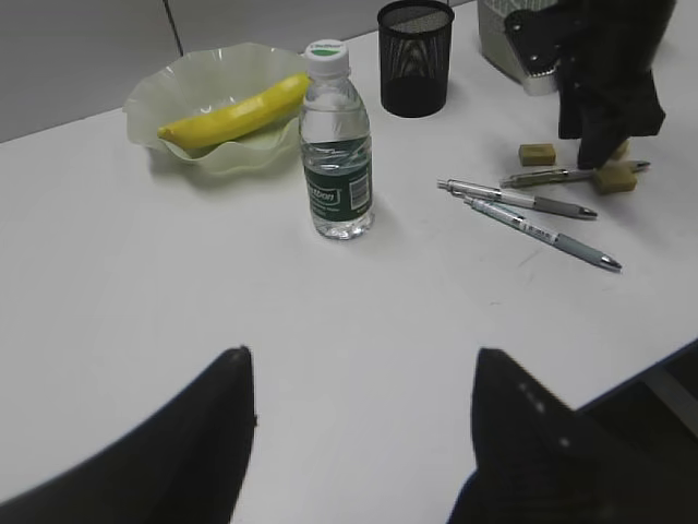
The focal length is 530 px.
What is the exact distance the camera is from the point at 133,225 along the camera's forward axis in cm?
52.7

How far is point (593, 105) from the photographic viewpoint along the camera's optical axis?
415 mm

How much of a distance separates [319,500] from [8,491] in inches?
8.19

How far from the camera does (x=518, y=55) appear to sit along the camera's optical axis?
416 mm

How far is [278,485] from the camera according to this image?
0.348 meters

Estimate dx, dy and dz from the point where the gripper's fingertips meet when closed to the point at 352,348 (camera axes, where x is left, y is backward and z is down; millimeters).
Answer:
(0, -294, 52)

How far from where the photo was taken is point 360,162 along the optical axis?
1.440 feet

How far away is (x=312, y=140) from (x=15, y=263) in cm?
30.7

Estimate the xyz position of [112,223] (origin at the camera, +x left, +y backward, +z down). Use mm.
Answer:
(233, -531, -17)

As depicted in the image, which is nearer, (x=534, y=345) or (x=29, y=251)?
(x=534, y=345)

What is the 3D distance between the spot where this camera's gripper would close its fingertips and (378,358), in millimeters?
293

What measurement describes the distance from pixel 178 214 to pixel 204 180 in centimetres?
5.3

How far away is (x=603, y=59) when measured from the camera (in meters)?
0.393

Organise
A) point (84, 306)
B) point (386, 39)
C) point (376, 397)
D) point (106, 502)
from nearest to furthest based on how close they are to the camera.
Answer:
point (106, 502), point (376, 397), point (84, 306), point (386, 39)

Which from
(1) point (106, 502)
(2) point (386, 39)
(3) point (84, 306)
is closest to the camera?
(1) point (106, 502)

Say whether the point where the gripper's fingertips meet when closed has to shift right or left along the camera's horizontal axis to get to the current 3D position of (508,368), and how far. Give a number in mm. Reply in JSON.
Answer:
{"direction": "right", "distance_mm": 29}

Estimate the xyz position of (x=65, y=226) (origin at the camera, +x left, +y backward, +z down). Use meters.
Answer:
(0.279, -0.532, -0.014)

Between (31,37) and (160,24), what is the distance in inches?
5.35

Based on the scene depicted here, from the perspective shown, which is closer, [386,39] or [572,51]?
[572,51]

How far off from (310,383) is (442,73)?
1.253 ft

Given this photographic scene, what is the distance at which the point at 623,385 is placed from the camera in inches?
15.08

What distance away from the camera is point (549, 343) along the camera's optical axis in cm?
40.7

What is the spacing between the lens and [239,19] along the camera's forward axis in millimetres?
670

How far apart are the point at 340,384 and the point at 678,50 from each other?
0.624 meters

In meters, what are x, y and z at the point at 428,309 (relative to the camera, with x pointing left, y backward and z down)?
(-0.064, -0.435, 0.056)

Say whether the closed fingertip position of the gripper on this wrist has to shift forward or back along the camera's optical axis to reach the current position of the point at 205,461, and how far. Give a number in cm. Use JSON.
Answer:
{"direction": "back", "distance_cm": 3.2}

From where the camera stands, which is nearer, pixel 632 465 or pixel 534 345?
pixel 632 465
